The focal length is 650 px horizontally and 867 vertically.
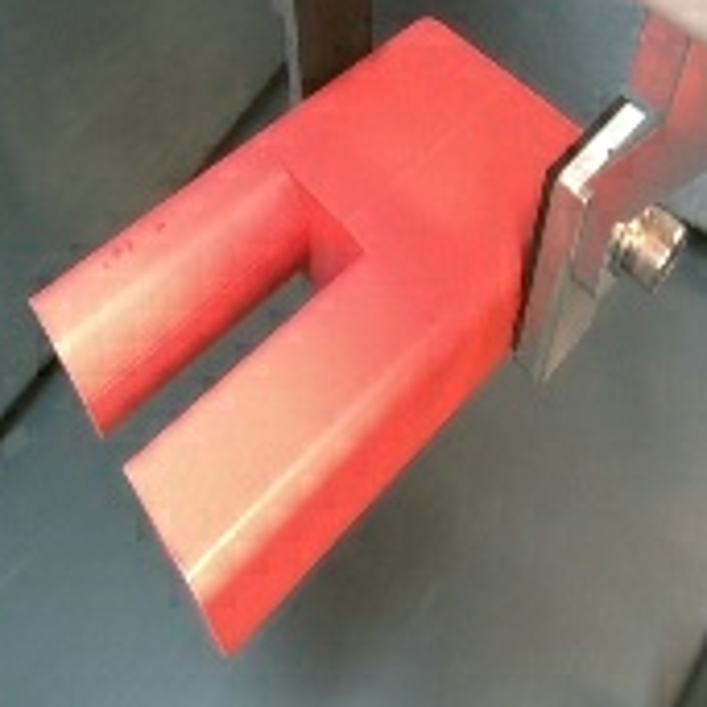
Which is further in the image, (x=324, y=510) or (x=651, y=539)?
(x=651, y=539)

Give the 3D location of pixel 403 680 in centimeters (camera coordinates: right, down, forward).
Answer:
(1.4, 6.9, 18.3)

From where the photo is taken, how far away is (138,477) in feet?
0.378

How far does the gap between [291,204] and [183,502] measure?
61 mm

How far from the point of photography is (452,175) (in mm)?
147

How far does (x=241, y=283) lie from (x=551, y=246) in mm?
69

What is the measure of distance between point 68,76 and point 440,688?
0.635 ft

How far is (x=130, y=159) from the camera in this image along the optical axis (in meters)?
0.240

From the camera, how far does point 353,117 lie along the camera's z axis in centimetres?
15.7

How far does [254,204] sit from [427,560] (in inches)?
3.88

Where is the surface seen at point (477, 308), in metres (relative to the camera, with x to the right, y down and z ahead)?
(0.026, -0.007, 0.132)

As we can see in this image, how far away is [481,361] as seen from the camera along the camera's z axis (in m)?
0.142

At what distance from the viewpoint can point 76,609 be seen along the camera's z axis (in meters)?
0.195

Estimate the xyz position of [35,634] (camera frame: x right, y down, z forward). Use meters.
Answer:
(-0.092, 0.061, 0.192)

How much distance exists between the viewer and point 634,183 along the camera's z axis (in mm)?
113

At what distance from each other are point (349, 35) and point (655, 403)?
138 millimetres

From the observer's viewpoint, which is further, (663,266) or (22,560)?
(22,560)

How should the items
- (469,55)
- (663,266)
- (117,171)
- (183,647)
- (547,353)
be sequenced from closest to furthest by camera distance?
(663,266), (547,353), (469,55), (183,647), (117,171)

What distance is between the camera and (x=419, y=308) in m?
0.130

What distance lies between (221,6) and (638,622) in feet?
0.750

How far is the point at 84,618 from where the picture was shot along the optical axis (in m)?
0.193

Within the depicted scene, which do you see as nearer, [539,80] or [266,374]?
[266,374]

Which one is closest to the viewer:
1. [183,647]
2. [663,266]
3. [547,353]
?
[663,266]
